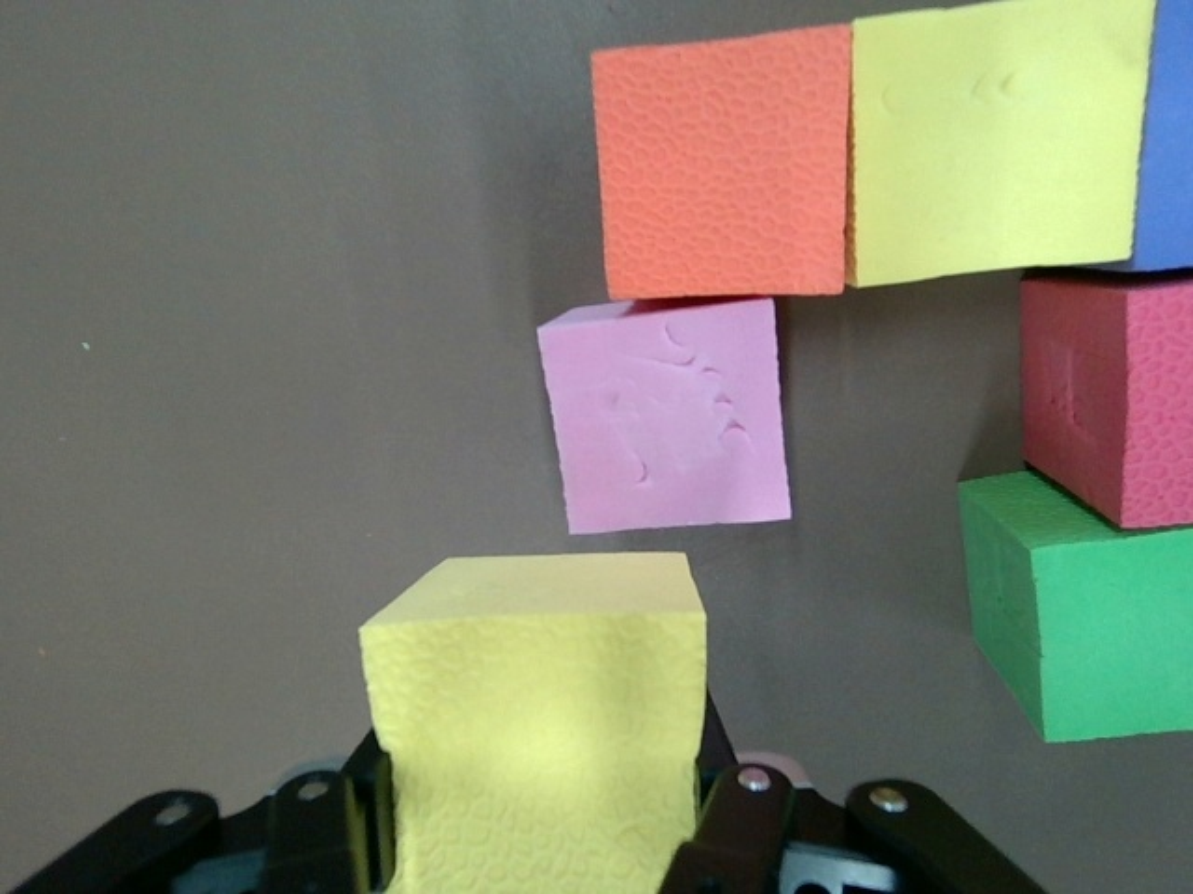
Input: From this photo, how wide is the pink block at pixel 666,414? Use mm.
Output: 61 millimeters
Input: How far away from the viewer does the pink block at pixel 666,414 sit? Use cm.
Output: 19.6 centimeters
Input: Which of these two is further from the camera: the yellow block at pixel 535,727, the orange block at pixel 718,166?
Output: the orange block
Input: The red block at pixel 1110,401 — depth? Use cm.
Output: 18.2 centimeters
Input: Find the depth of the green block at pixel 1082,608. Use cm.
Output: 19.2 centimeters
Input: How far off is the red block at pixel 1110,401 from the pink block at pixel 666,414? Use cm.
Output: 11.3 centimeters
